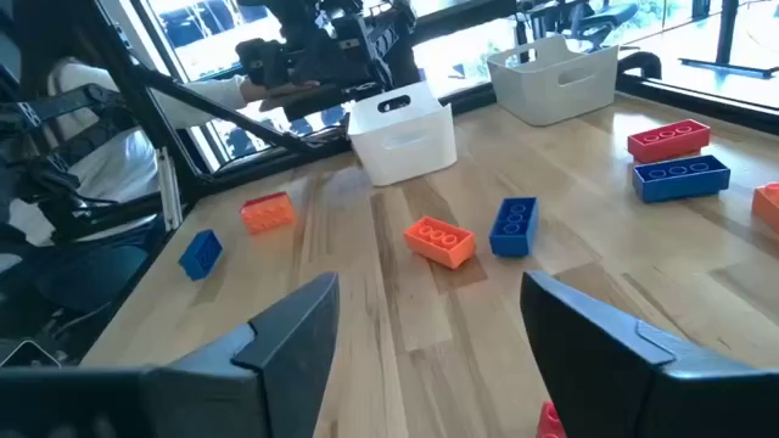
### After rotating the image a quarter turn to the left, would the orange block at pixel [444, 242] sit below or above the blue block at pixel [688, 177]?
Below.

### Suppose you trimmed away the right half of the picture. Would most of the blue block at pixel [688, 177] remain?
No.

